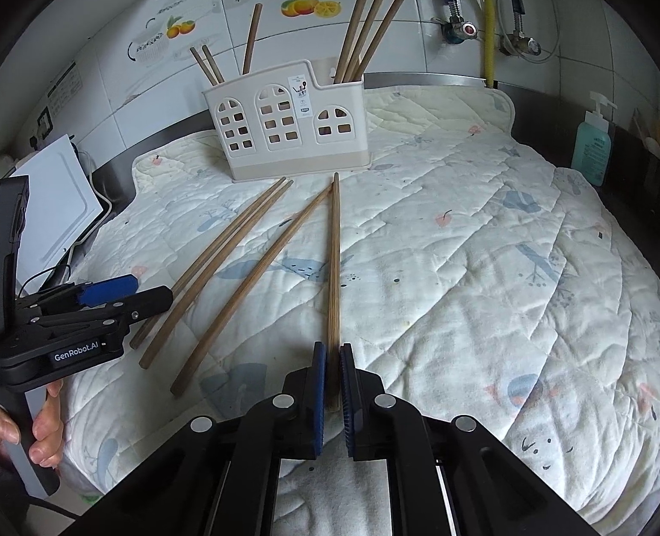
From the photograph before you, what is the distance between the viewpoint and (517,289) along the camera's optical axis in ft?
0.435

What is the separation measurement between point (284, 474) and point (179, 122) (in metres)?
0.566

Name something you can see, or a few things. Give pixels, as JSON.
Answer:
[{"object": "white appliance", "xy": [56, 199]}, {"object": "teal soap bottle", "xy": [592, 143]}]

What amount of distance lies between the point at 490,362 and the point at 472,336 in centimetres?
1.7

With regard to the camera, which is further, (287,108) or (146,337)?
(287,108)

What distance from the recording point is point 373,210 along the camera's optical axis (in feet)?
0.724

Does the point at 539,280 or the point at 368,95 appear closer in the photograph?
the point at 539,280

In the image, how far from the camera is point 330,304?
14.8 centimetres

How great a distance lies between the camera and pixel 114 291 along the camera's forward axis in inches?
6.64

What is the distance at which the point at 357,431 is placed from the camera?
6.6 centimetres

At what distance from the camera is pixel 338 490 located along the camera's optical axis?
7.7cm

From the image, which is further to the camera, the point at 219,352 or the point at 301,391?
the point at 219,352

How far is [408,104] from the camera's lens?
0.367 meters

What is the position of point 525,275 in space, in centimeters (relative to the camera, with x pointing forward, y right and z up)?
(13.8, 12.9, -0.3)

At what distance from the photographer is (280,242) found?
0.666 ft

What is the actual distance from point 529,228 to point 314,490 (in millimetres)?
232

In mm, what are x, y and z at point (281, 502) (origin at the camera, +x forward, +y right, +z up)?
(76, -21, -97)
